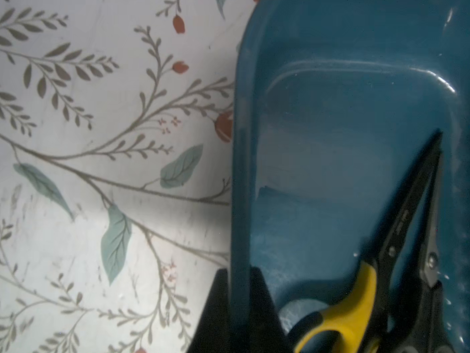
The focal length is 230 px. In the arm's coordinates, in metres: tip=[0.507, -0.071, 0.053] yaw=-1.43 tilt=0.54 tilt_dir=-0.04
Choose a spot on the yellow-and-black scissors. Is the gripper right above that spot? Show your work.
Yellow-and-black scissors: pixel (357, 317)
Going straight down, the gripper lands at: (235, 278)
Error right in the image ~ 0.070 m
Error up in the image ~ -0.033 m
Image right, in the arm's axes = (cos(yaw), sin(yaw)) = (cos(-1.43), sin(-1.43)) = (0.140, -0.990)
Image up, in the arm's axes = (-sin(yaw), cos(yaw)) = (0.990, 0.140)
Move = error right * image right + error up * image up = 0.070 * (0.140, -0.990) + (-0.033) * (0.990, 0.140) = (-0.023, -0.074) m
Goal = tip + move = (0.507, -0.071) + (-0.023, -0.074) = (0.484, -0.145) m
Length of the move = sqrt((-0.023)**2 + (-0.074)**2) = 0.077 m
Lined up (within 0.02 m)? 0.077 >= 0.02, so no
